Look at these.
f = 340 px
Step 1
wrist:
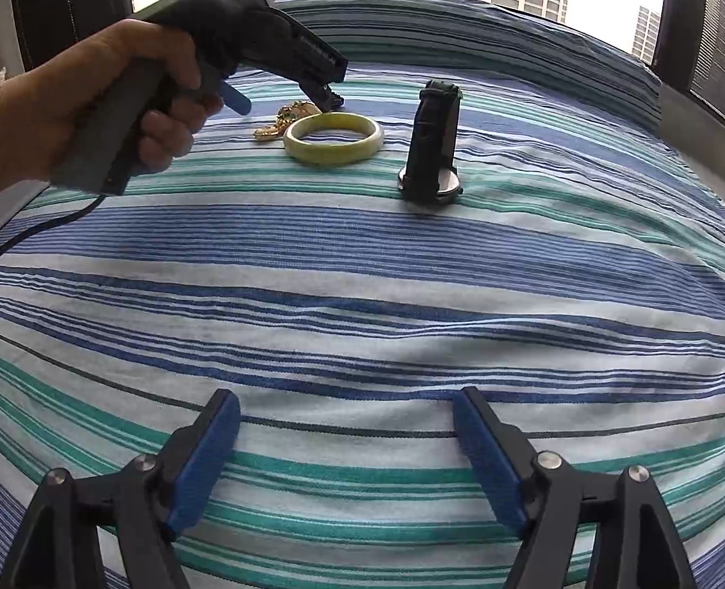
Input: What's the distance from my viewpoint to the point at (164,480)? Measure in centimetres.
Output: 6.2
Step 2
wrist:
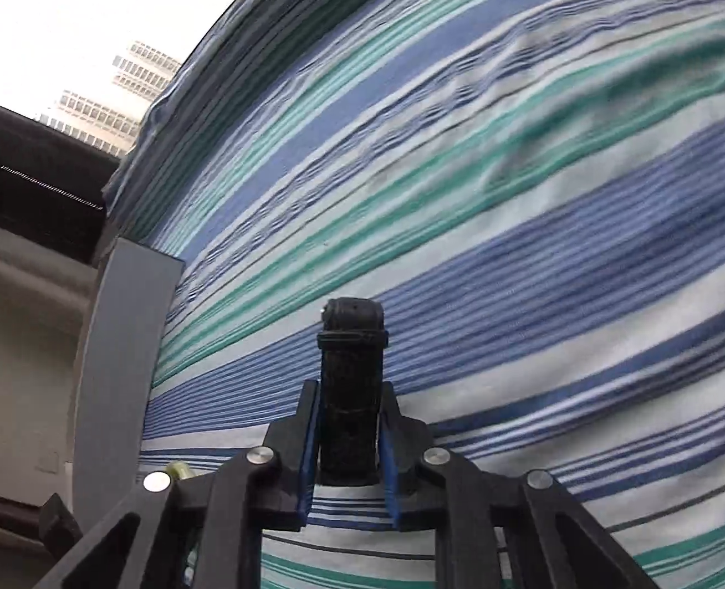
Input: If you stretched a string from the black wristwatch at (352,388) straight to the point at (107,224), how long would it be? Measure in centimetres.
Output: 87.7
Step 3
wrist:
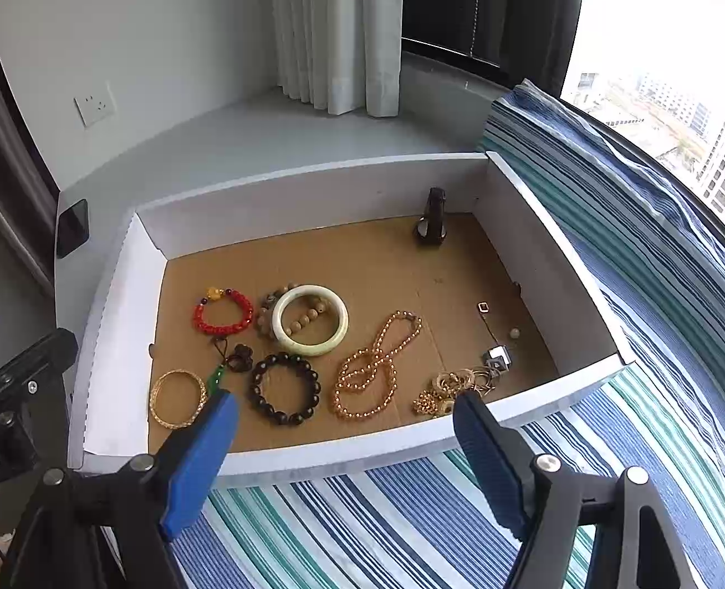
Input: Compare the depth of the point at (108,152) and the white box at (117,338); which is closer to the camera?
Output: white box at (117,338)
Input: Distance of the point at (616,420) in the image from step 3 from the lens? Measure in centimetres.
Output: 29.2
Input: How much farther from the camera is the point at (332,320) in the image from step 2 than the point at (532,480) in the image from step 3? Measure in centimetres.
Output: 3.4
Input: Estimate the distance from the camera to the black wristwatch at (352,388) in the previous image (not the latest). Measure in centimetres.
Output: 10.0
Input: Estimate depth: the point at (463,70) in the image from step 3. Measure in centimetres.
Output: 60.8
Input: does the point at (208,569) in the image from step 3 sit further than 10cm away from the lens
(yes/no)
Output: yes
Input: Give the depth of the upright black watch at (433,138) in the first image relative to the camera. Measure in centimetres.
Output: 17.3
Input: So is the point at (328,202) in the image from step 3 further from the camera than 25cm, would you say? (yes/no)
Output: yes
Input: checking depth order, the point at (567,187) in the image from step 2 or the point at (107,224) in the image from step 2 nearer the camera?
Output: point at (567,187) in the image from step 2
